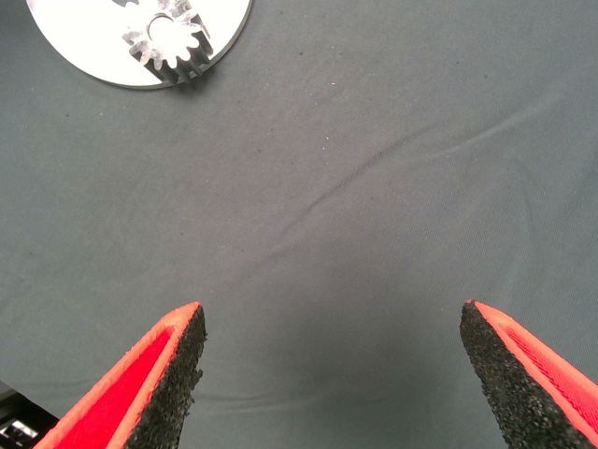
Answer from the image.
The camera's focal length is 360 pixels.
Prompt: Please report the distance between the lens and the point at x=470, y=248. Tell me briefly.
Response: Looks like 9.1 in.

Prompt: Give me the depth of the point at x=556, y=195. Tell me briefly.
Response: 9.0 in.

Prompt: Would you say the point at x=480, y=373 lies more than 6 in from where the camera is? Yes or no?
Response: no

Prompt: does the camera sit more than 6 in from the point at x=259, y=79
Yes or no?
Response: yes

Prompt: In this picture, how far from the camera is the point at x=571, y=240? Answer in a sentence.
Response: It's about 9.1 in away.

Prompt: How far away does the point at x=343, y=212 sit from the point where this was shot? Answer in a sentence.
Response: I'd say 9.0 in.

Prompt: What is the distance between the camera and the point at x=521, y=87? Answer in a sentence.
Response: Its depth is about 8.8 in.

